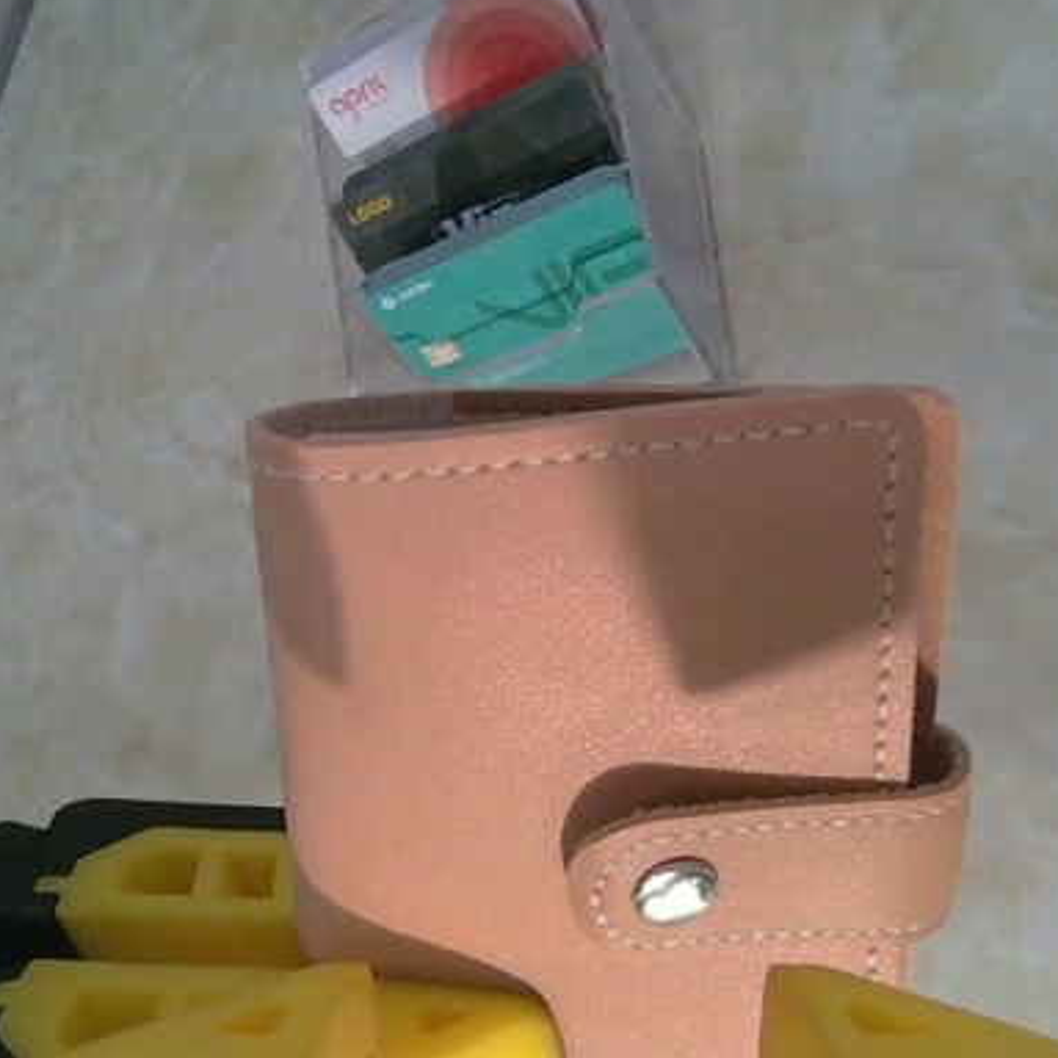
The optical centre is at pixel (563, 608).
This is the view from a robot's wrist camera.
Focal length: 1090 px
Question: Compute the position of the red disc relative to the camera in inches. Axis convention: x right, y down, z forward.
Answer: (-1.1, -6.1, 12.0)

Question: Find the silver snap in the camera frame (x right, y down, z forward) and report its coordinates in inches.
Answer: (0.4, 1.2, 4.7)

